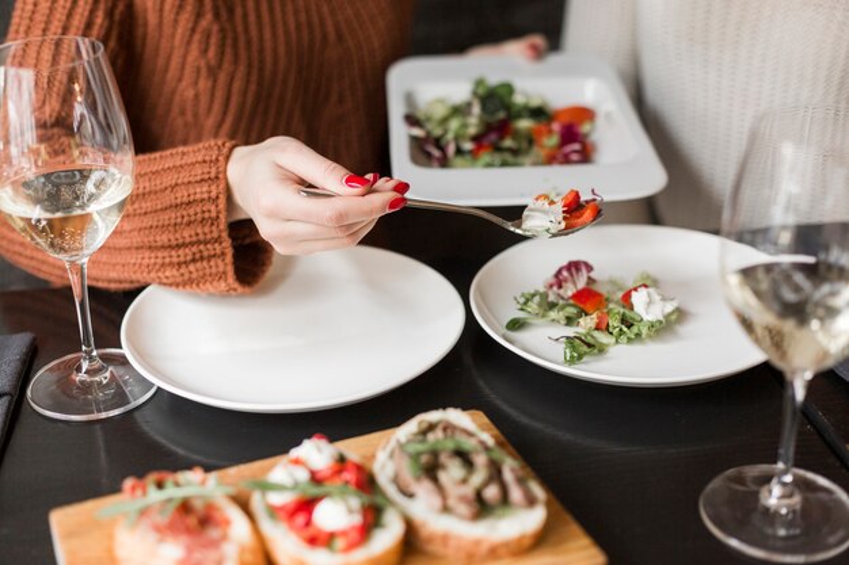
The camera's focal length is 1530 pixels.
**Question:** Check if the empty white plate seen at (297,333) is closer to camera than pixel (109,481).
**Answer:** No

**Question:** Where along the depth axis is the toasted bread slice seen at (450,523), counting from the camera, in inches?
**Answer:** 36.6 in

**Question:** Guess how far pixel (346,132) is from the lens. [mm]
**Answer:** 1774 mm

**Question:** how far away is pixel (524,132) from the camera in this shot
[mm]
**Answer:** 1689 mm

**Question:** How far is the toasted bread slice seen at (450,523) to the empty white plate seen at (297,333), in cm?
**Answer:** 31.7 cm

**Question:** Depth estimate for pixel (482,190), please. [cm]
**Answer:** 145.2 cm

